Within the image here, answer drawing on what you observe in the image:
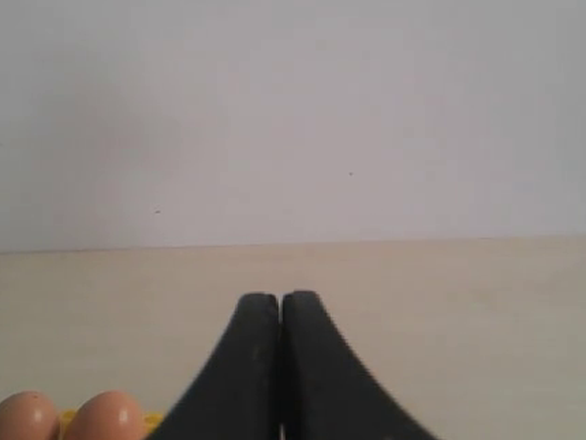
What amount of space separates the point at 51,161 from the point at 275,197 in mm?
233

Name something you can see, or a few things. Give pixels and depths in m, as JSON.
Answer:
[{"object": "brown eggs", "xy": [21, 429], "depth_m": 0.375}]

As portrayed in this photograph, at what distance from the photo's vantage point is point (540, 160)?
0.695 metres

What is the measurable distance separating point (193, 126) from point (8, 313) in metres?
0.242

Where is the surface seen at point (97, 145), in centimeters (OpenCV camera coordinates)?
(-19.8, -7.5, 67.3)

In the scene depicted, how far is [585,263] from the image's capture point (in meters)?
0.691

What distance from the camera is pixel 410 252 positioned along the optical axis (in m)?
0.713

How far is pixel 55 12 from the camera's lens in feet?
2.010

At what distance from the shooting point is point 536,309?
1.998 feet

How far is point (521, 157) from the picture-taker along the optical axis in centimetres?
69.3

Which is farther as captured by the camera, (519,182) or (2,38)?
(519,182)

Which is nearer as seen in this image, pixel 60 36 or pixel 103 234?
pixel 60 36

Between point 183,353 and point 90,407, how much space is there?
16.7 centimetres

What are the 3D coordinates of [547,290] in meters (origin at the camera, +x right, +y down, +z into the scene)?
(0.232, 0.063, 0.639)

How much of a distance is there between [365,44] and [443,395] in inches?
12.72

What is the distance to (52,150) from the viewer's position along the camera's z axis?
0.675 m

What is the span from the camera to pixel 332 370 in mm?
91

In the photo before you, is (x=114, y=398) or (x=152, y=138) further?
(x=152, y=138)
